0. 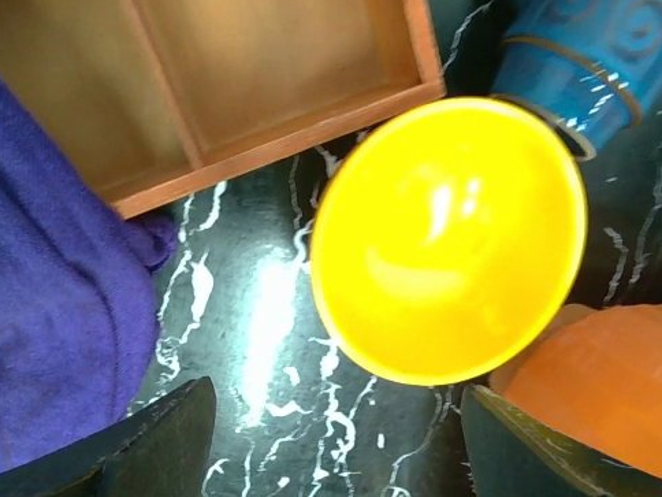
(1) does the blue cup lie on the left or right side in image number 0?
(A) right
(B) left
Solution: A
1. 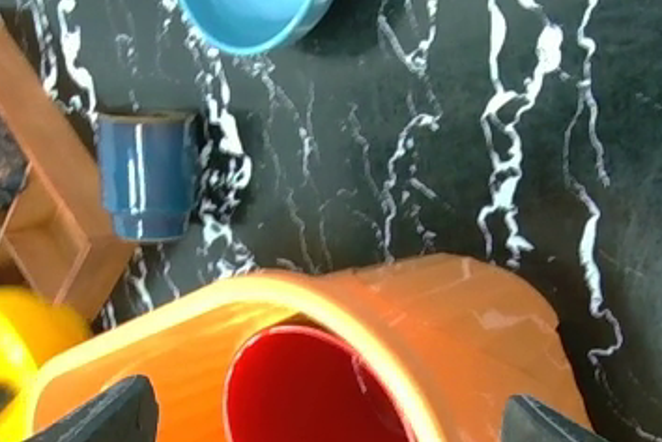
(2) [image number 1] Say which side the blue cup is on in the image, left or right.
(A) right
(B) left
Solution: B
